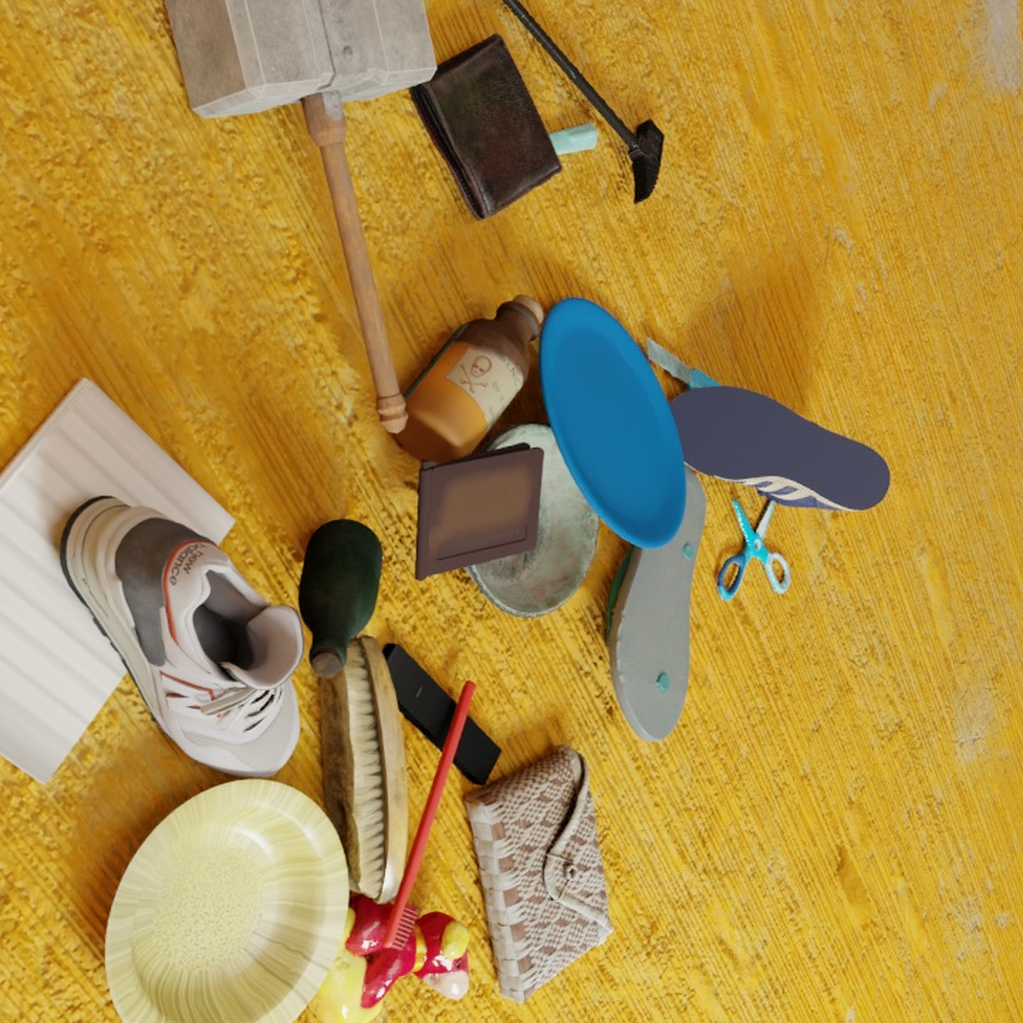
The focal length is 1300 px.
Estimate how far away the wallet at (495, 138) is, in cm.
103.0
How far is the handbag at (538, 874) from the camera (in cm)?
109.1
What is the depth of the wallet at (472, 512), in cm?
97.7
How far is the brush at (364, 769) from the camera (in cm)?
94.4
